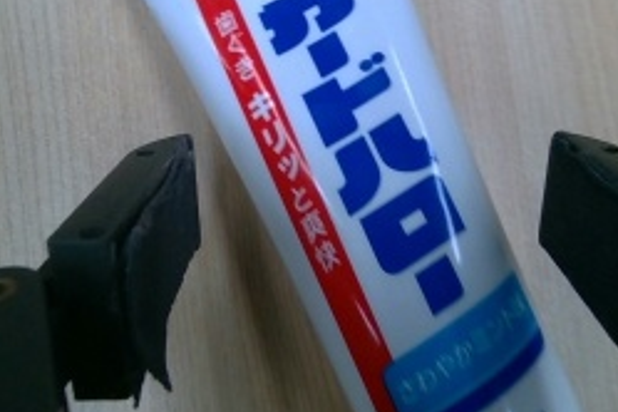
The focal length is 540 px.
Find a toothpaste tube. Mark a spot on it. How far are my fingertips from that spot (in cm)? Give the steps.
Where the fingertips would meet: at (366, 160), depth ≈ 11.2 cm
Toothpaste tube: at (346, 155), depth ≈ 10.2 cm
Ahead = object depth - fingertip depth = 10.2 - 11.2 = -1.0 cm
Right of the fingertips ≈ -0.5 cm
Down from the fingertips ≈ -0.2 cm
Total distance = √(ahead² + right² + down²) = √((-1.0)² + (-0.5)² + (-0.2)²) = 1.1 cm
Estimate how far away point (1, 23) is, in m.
0.125
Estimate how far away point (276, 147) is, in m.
0.102
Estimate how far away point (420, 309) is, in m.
0.102
